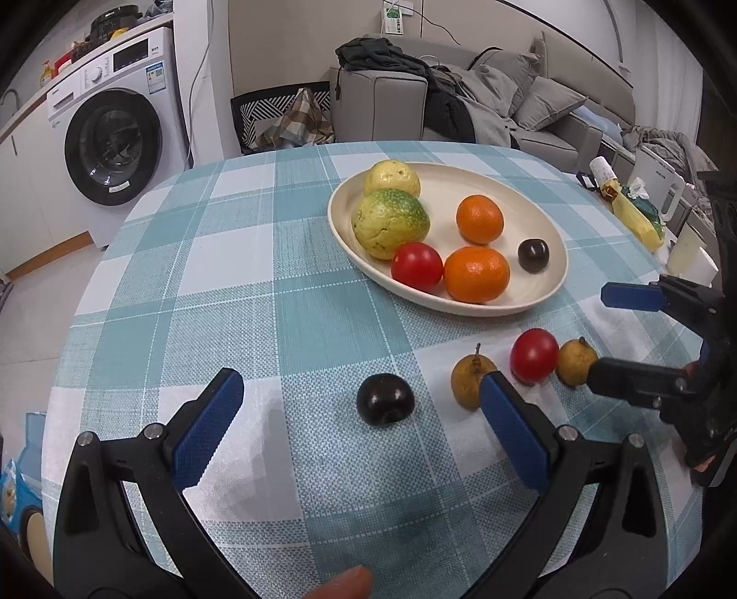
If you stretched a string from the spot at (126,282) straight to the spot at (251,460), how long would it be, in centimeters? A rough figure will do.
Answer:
Around 19 centimeters.
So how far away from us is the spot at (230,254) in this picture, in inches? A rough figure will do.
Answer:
Around 8 inches.
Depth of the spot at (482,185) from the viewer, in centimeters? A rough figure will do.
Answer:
26 centimeters or so.
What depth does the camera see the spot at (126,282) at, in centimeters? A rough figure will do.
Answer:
Approximately 18 centimeters.
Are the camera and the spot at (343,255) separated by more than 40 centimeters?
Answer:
No.
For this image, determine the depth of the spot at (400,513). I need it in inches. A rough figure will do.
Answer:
Close to 4 inches.
